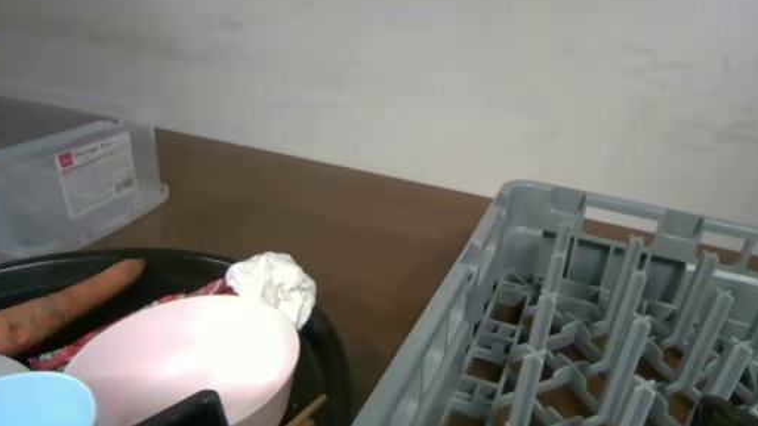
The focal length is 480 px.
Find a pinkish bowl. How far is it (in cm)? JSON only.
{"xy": [208, 342], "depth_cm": 31.5}
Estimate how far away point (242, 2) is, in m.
0.634
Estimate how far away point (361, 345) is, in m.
0.369
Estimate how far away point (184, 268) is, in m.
0.410
